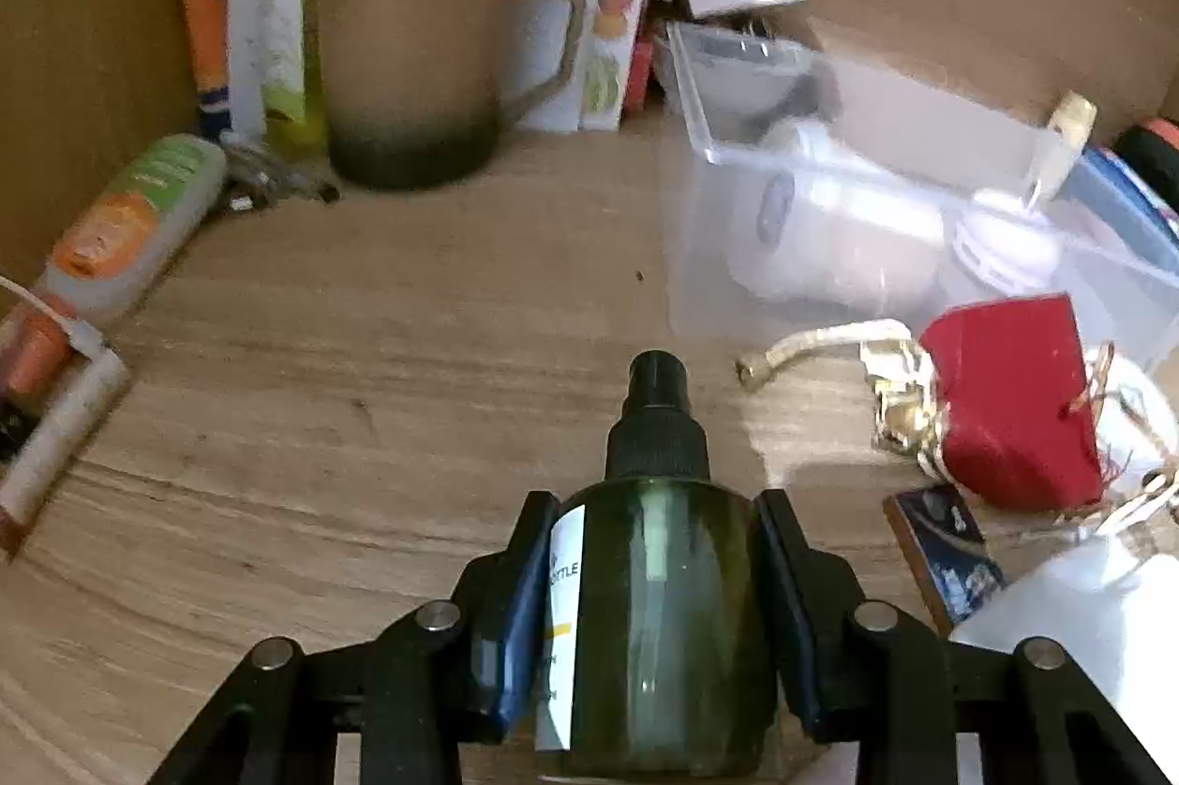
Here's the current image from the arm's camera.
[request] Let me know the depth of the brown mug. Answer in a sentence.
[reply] The picture puts the brown mug at a depth of 17.4 cm.
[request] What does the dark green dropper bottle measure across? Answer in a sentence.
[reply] The span of the dark green dropper bottle from edge to edge is 3.3 cm.
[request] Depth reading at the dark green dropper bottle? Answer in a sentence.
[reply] From the lens, the dark green dropper bottle is about 7.3 cm away.
